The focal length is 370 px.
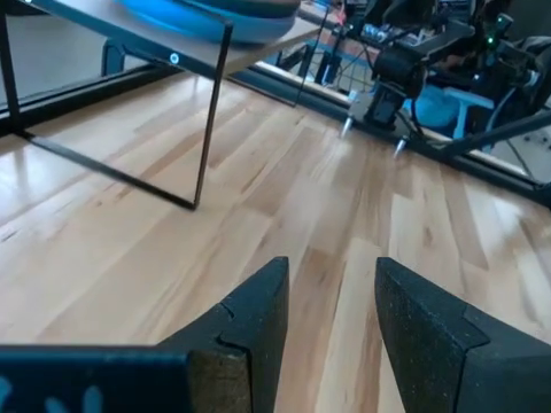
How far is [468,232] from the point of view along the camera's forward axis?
49.9cm

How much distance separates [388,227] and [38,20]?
3.737 m

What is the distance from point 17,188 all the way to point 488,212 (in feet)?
2.009

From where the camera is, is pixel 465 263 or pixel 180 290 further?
pixel 465 263

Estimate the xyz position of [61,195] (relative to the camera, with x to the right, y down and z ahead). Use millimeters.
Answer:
(-190, -10, 344)

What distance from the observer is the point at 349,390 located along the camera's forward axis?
10.27 inches

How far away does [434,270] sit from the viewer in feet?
1.332

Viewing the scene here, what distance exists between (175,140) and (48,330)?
285mm

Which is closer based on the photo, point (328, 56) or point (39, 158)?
point (39, 158)

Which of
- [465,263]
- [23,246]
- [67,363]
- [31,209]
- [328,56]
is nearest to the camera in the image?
[67,363]

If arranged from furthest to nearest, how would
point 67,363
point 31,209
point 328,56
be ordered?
point 328,56 → point 31,209 → point 67,363

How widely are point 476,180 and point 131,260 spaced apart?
62.3 centimetres

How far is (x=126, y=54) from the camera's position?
610 millimetres

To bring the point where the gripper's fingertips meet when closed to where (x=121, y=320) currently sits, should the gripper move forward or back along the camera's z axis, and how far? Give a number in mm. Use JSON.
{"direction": "forward", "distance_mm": 153}

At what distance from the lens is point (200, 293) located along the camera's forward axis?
297mm

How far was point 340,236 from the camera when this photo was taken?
16.09 inches

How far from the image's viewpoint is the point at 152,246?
324 millimetres

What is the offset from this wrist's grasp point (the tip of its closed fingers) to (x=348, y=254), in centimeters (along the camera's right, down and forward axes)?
(5.9, 3.0, 27.9)

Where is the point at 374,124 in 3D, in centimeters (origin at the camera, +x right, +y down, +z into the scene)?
(19.1, -15.7, 70.2)

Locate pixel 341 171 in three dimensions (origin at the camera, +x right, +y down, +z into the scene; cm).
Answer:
(9.8, -5.1, 54.1)

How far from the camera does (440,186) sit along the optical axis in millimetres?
603

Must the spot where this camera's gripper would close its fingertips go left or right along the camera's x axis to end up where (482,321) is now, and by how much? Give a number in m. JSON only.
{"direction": "right", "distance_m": 0.020}

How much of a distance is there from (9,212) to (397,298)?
1.090 ft

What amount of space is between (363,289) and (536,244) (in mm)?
360

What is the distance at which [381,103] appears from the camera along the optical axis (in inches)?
26.65

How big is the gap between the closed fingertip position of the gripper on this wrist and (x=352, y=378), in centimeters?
19.8

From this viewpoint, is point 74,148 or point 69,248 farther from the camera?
point 74,148
